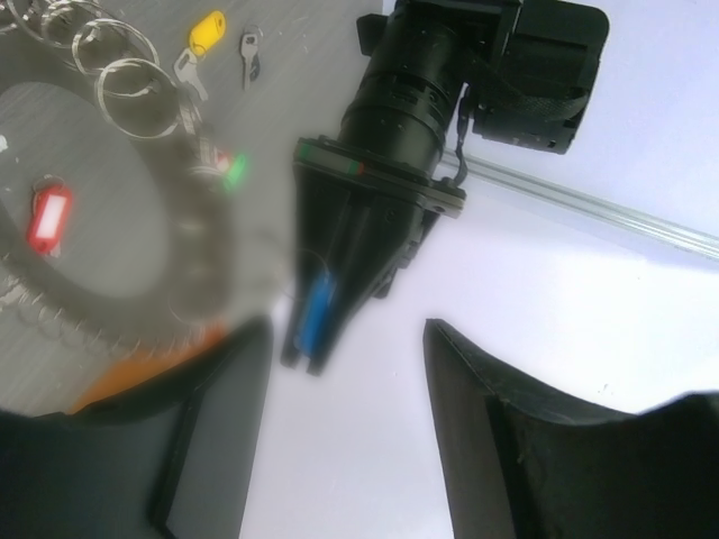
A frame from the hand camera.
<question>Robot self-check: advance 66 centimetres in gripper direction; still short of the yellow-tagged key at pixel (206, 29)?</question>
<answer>no</answer>
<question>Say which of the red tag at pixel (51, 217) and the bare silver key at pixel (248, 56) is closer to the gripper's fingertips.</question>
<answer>the red tag</answer>
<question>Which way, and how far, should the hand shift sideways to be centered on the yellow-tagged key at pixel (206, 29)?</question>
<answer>left by 11.9 centimetres</answer>
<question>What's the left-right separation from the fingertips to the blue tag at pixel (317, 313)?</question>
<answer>left by 1.2 centimetres</answer>
